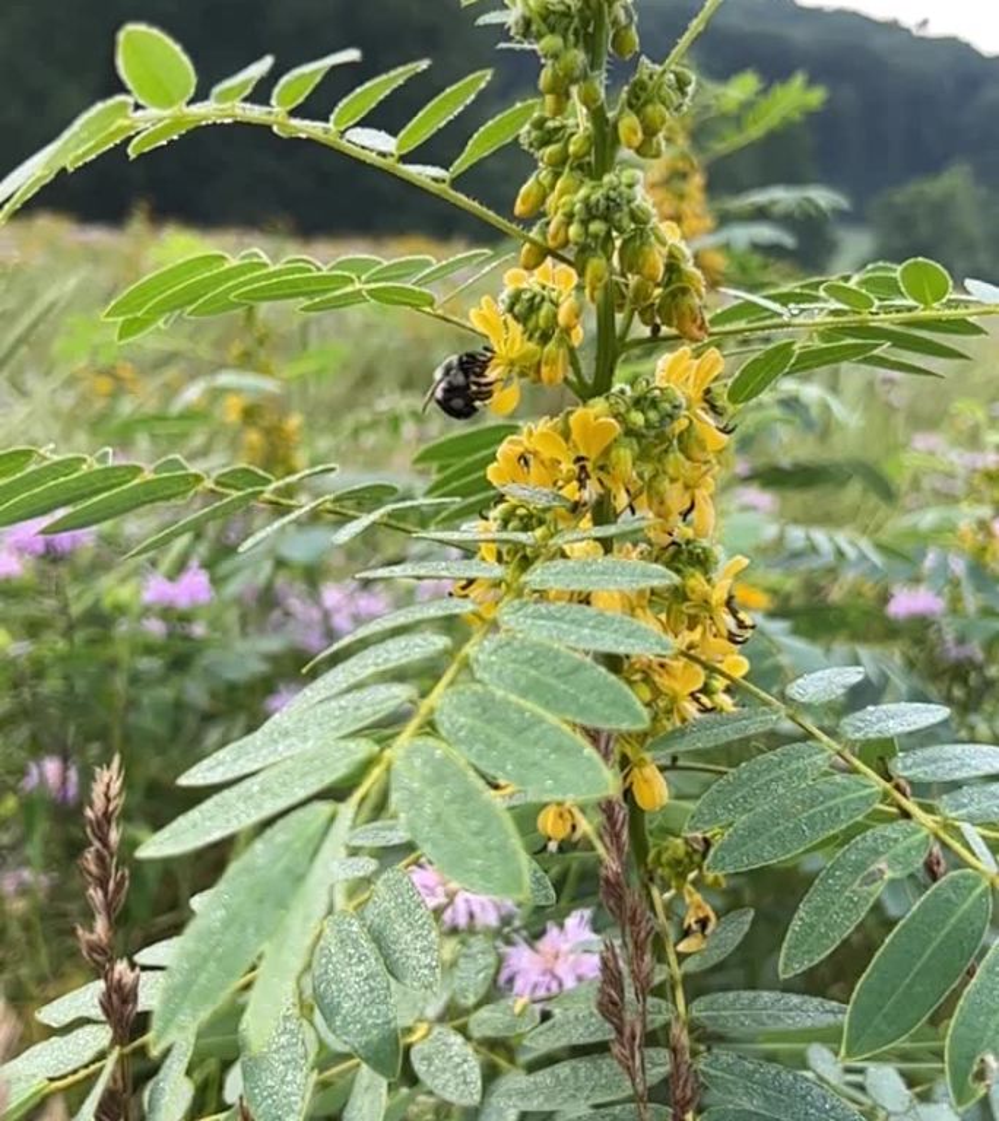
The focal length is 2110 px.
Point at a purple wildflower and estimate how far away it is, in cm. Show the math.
Position in the image: (459, 902)
Endpoints: (409, 876), (501, 921)
Span in pixels = sqrt((501 - 409)**2 + (921 - 876)**2) = 102 px
True span ~ 3.2 cm
Depth = focal length * true span / span in pixels = 2110 * 3.2 / 102 = 66.2 cm
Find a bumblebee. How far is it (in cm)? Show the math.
Position in the image: (462, 384)
Endpoints: (443, 409), (490, 348)
Span in pixels = sqrt((490 - 443)**2 + (409 - 348)**2) = 77 px
True span ~ 2.2 cm
Depth = focal length * true span / span in pixels = 2110 * 2.2 / 77 = 60.3 cm
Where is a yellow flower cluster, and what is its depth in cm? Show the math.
Position in the image: (529, 330)
Endpoints: (500, 415), (554, 262)
Span in pixels = sqrt((554 - 500)**2 + (415 - 262)**2) = 162 px
True span ~ 4.1 cm
Depth = focal length * true span / span in pixels = 2110 * 4.1 / 162 = 53.4 cm
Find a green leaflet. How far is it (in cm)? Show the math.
Position in the image: (234, 921)
Endpoints: (155, 1047), (316, 804)
Span in pixels = sqrt((316 - 155)**2 + (1047 - 804)**2) = 291 px
True span ~ 5.0 cm
Depth = focal length * true span / span in pixels = 2110 * 5.0 / 291 = 36.3 cm
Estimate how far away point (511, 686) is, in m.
0.401
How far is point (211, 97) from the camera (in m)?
0.496
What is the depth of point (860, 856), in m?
0.458
